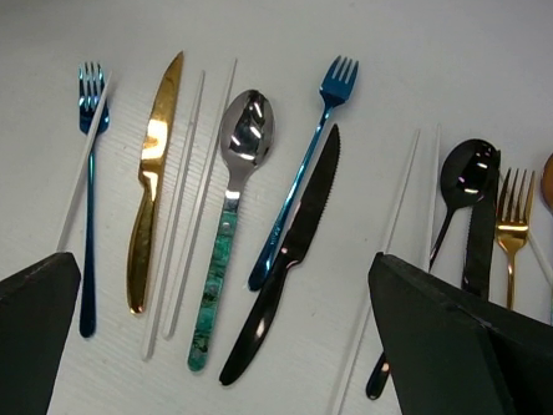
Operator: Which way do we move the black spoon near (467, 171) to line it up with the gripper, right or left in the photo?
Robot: Left.
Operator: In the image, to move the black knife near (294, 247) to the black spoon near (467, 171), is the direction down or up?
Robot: Up.
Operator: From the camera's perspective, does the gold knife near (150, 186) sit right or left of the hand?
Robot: Left.
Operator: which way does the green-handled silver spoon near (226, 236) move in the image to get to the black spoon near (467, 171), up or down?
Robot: Up.
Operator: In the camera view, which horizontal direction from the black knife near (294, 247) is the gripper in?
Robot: Left.
